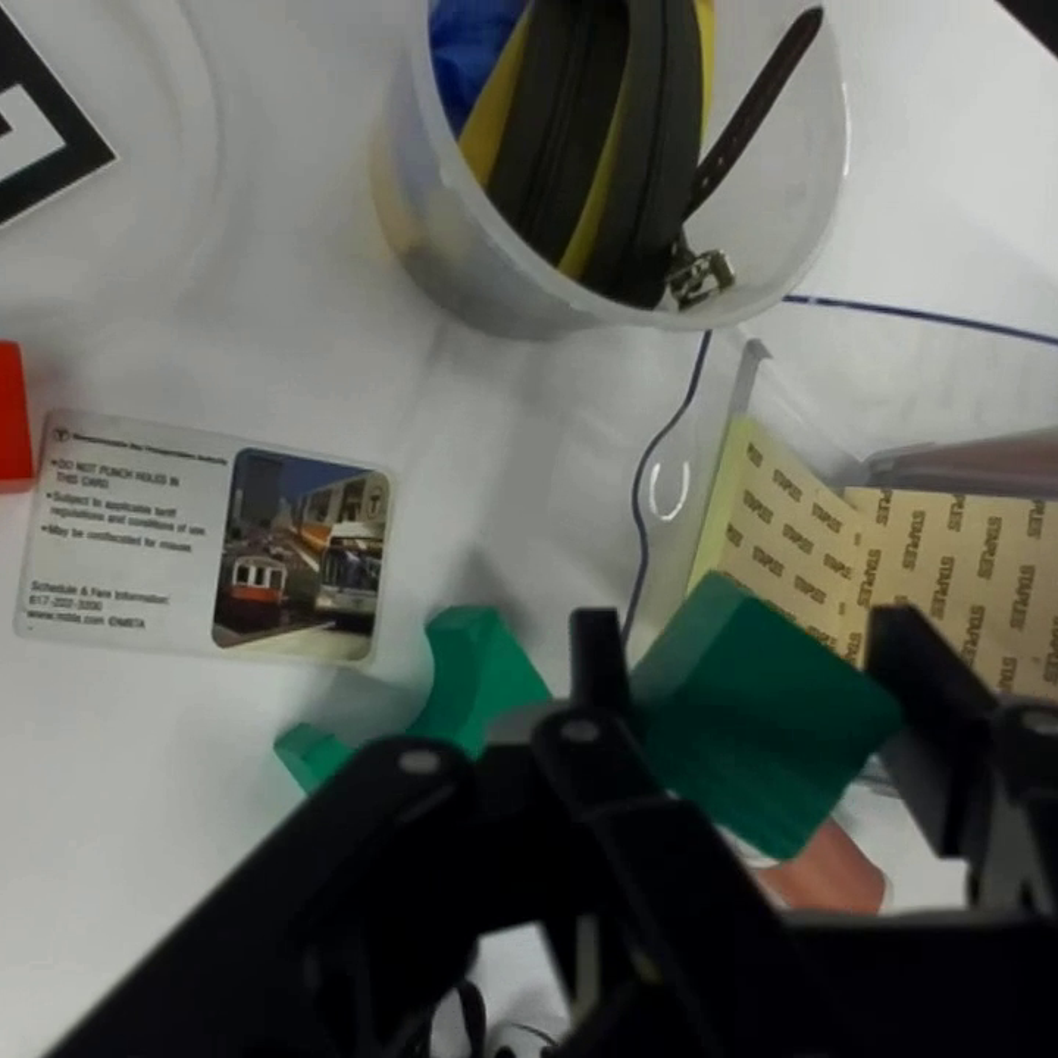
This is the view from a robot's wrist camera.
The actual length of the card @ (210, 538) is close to 3.3 inches.
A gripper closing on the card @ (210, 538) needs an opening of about 2.1 inches.
